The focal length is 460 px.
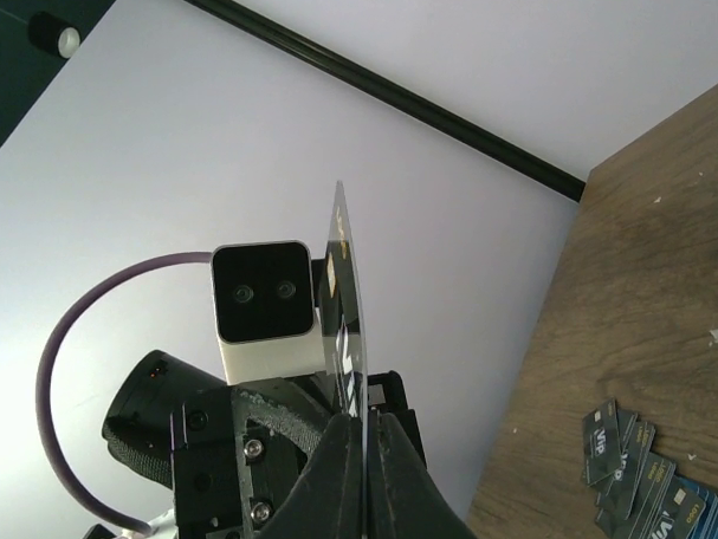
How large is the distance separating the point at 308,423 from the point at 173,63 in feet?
2.932

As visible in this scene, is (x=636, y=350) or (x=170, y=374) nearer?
(x=170, y=374)

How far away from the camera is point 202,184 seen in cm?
80.5

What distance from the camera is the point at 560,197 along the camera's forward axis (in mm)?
900

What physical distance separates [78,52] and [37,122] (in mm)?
151

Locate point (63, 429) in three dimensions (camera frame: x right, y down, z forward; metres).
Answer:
(-0.457, 0.248, 0.700)

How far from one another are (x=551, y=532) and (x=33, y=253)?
842mm

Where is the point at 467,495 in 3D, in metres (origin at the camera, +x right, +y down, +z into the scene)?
(0.179, 0.372, 0.749)

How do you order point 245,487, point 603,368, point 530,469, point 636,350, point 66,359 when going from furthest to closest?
point 66,359, point 530,469, point 603,368, point 636,350, point 245,487

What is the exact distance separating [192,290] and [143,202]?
0.177 meters

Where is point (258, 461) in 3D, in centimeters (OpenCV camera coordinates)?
(-3.6, 6.9, 16.4)

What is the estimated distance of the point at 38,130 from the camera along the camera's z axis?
0.788 metres

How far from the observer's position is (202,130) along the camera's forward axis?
0.827 m

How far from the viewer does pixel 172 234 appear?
78.0 centimetres

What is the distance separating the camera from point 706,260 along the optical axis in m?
0.468

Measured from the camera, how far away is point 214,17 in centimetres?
87.8

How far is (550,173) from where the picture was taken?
2.908 ft

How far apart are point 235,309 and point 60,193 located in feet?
2.449

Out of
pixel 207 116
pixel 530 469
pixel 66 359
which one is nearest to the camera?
pixel 530 469

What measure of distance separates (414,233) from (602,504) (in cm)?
51.5

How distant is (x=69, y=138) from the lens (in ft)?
2.599

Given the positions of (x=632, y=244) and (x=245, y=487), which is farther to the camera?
(x=632, y=244)

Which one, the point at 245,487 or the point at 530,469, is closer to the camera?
the point at 245,487
